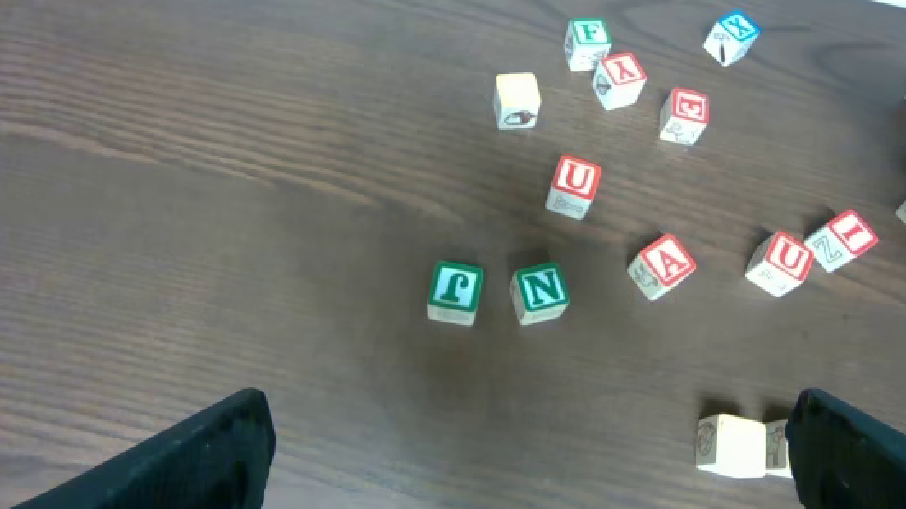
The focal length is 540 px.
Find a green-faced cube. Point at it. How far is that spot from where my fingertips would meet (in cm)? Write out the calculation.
Where the fingertips would meet: at (520, 421), depth ≈ 9.5 cm
Green-faced cube: at (453, 296), depth ≈ 32.6 cm
Forward = object depth - fingertip depth = 32.6 - 9.5 = 23.1 cm
Right of the fingertips ≈ -4.3 cm
Down from the fingertips ≈ 0.5 cm
Straight-line distance = √(forward² + right² + down²) = √(23.1² + (-4.3)² + 0.5²) = 23.5 cm
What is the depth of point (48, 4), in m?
0.42
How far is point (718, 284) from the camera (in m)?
0.39
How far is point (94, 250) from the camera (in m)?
0.34
